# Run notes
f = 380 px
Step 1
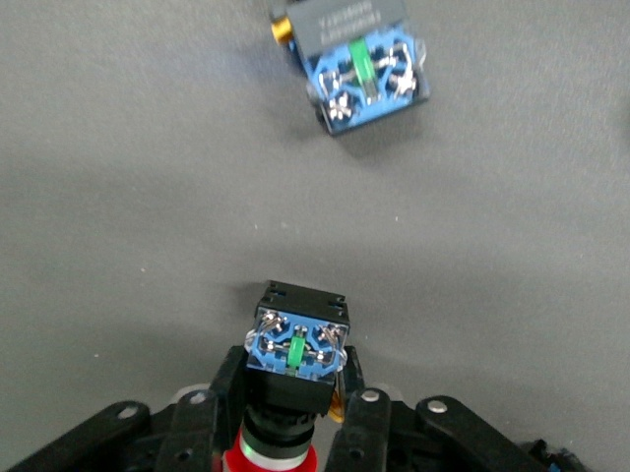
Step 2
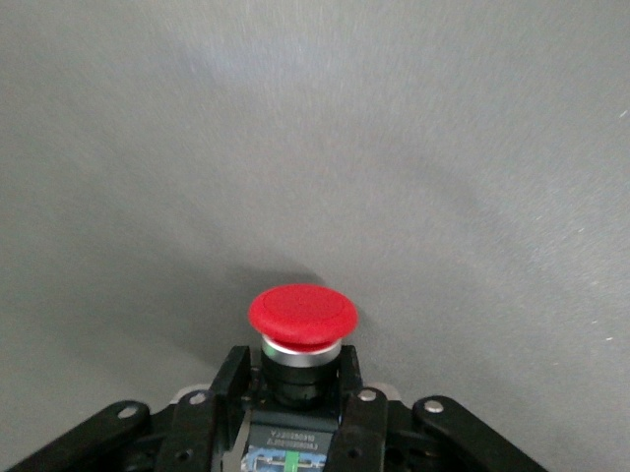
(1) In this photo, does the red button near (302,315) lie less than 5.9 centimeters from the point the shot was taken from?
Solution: No.
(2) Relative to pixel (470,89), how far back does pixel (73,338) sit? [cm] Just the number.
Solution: 3.0
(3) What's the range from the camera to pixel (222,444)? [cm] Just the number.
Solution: 12.0
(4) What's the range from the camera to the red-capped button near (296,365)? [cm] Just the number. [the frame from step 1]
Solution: 13.3
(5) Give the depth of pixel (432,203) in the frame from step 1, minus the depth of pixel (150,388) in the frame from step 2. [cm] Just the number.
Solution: -2.4
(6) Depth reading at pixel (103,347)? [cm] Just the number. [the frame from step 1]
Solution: 16.7
